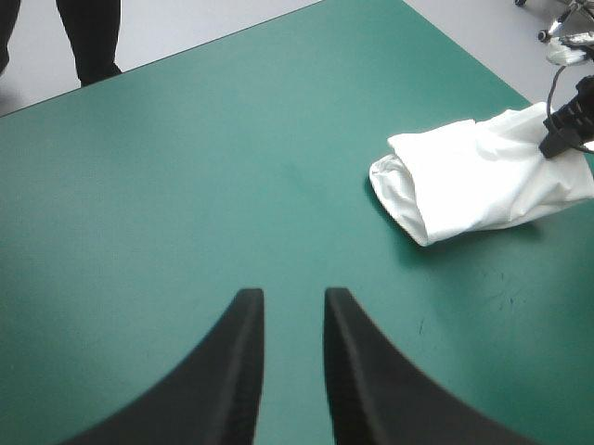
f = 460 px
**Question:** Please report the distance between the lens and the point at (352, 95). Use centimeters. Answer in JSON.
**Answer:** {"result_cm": 72}

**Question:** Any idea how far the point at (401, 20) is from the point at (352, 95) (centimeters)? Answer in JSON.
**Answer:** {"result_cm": 24}

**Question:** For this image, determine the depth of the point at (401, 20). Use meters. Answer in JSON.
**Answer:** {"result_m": 0.86}

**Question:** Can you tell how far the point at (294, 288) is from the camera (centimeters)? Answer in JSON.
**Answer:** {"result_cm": 52}

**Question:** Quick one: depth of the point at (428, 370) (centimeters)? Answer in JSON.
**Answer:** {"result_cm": 50}

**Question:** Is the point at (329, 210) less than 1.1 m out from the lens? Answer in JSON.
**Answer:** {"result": true}

